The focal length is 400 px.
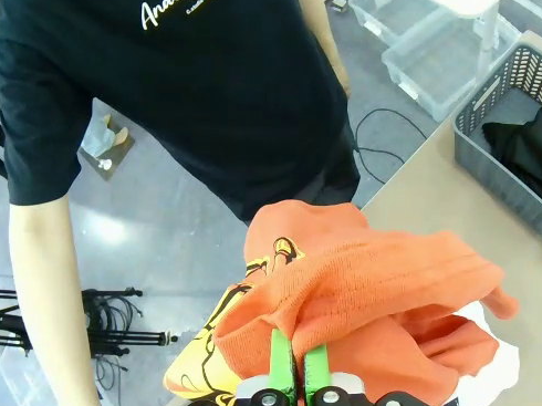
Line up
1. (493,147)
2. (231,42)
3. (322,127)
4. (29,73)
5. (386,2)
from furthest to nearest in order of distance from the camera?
(386,2) > (322,127) > (493,147) > (231,42) > (29,73)

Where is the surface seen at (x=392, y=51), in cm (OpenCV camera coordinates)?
(49.4, -63.7, 153.2)

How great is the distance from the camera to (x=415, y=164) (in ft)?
2.169

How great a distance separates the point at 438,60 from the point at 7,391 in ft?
10.496

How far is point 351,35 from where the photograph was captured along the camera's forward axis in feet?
5.955

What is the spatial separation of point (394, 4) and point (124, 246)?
6.011ft

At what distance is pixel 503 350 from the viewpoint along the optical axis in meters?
0.490

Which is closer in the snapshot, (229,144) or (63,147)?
(63,147)

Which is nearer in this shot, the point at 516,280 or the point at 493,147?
the point at 516,280

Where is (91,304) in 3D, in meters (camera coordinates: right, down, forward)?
(-0.952, 0.520, 1.912)

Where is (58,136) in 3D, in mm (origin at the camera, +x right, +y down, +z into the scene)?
(-239, -77, 402)

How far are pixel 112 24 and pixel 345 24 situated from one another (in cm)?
172.1

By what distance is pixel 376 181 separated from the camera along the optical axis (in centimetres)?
157.3

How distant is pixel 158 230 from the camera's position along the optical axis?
6.201ft

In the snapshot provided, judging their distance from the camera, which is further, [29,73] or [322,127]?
[322,127]

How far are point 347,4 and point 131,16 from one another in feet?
5.779

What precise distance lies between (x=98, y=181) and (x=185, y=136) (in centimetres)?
182.0

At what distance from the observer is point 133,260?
1901 millimetres

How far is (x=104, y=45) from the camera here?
0.380 meters

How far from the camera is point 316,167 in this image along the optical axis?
780 millimetres

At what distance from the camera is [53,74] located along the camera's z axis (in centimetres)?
37.5

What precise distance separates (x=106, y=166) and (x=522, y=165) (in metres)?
2.072

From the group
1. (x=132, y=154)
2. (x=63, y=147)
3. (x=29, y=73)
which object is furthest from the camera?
(x=132, y=154)
